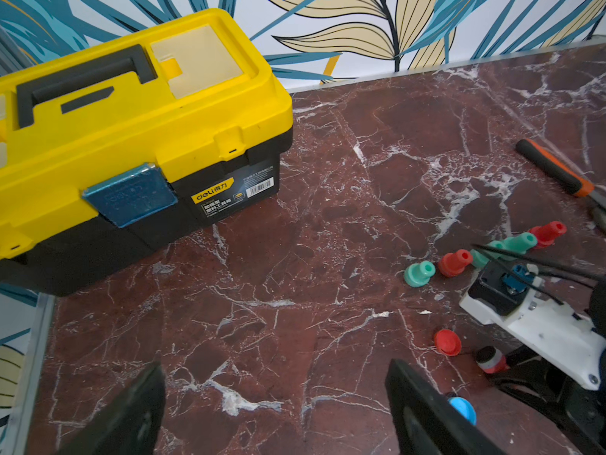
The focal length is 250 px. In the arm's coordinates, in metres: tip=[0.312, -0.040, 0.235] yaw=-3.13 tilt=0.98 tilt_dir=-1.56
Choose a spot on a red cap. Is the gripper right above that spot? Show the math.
Red cap: pixel (447, 340)
Going straight down, the gripper lands at: (276, 376)
Offset right in the picture ≈ 0.200 m
Offset up in the picture ≈ 0.035 m
Picture right, in the arm's axes = (cos(yaw), sin(yaw)) = (cos(-3.13), sin(-3.13)) = (-1.000, -0.012)
Picture up, in the arm's axes = (-sin(yaw), cos(yaw)) = (0.012, -1.000)
Move = offset right × picture right + offset up × picture up = 0.200 × (-1.000, -0.012) + 0.035 × (0.012, -1.000) = (-0.200, -0.037) m
Goal = tip + move = (0.312, -0.040) + (-0.200, -0.037) = (0.112, -0.077) m
Distance to move = √((-0.200)² + (-0.037)²) = 0.203 m
Lined up (within 0.02 m)? 0.203 ≥ 0.02, so no
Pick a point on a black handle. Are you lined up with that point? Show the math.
Black handle: pixel (126, 60)
Going straight down, the gripper lands at: (276, 376)
Offset right in the picture ≈ -0.155 m
Offset up in the picture ≈ 0.268 m
Picture right, in the arm's axes = (cos(yaw), sin(yaw)) = (cos(-3.13), sin(-3.13)) = (-1.000, -0.012)
Picture up, in the arm's axes = (-sin(yaw), cos(yaw)) = (0.012, -1.000)
Move = offset right × picture right + offset up × picture up = -0.155 × (-1.000, -0.012) + 0.268 × (0.012, -1.000) = (0.158, -0.266) m
Goal = tip + move = (0.312, -0.040) + (0.158, -0.266) = (0.470, -0.306) m
Distance to move = √(0.158² + (-0.266)²) = 0.309 m
Lined up (within 0.02 m)? 0.309 ≥ 0.02, so no
